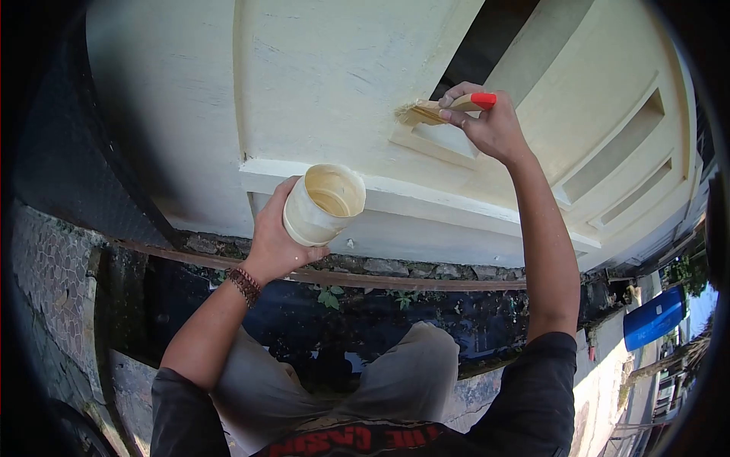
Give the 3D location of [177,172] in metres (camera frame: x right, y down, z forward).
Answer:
(-0.447, -0.139, 0.404)

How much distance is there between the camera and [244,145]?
39.4 cm

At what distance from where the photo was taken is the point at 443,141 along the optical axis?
39.0 centimetres

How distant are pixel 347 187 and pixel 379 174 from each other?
7.68 inches

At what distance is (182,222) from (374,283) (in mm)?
689

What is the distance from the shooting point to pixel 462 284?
78.1cm

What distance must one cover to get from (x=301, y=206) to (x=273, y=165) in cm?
24.2

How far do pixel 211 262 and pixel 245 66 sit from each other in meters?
0.531

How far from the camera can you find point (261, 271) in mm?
268

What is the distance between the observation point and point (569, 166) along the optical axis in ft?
1.315

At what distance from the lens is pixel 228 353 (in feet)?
0.757

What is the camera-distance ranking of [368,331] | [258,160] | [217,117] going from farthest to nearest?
[368,331] → [258,160] → [217,117]

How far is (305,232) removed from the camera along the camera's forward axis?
0.890ft

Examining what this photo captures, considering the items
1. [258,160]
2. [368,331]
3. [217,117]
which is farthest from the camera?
[368,331]

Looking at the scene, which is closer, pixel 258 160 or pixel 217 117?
pixel 217 117

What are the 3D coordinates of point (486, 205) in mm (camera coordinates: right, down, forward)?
(308, -67, 548)

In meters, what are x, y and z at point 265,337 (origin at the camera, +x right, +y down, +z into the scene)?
(-0.413, 0.432, 0.824)

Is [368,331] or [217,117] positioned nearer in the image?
[217,117]

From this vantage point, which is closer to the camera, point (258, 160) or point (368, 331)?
point (258, 160)

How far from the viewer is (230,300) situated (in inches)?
9.34

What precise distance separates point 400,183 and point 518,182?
292 millimetres

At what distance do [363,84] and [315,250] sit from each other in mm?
254

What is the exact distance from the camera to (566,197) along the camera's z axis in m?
0.533
